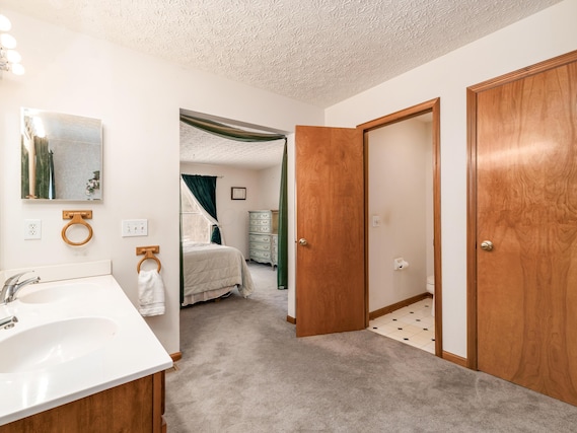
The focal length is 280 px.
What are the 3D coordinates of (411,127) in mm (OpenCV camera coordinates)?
(1567, -1143, 3595)

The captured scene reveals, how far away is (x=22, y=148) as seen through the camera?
161 cm

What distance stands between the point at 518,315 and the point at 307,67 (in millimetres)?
2366

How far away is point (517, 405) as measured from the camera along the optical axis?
1.68 meters

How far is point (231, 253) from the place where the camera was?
4060 mm

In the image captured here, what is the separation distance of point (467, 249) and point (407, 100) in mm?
1334

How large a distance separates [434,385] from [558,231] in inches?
48.5

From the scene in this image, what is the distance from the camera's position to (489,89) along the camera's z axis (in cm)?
197

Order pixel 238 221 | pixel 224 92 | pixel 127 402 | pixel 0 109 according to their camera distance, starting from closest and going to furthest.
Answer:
pixel 127 402 < pixel 0 109 < pixel 224 92 < pixel 238 221

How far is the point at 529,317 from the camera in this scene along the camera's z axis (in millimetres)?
1809

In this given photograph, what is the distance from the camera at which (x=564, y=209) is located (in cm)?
168

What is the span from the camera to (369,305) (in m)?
3.06

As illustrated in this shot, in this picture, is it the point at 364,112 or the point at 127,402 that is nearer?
the point at 127,402

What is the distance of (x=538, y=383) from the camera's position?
70.2 inches

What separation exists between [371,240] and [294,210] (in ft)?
3.03

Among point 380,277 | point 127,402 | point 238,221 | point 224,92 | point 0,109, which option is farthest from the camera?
point 238,221

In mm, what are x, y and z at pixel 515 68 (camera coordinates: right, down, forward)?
(1487, -971, 1853)

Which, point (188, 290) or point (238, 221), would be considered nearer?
point (188, 290)

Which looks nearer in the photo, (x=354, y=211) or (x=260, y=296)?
(x=354, y=211)

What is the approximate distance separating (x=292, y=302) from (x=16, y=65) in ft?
9.19

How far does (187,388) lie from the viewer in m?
1.82

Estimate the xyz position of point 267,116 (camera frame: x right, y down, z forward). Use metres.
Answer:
(-0.21, -0.98, 2.72)

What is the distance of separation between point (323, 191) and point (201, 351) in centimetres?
178
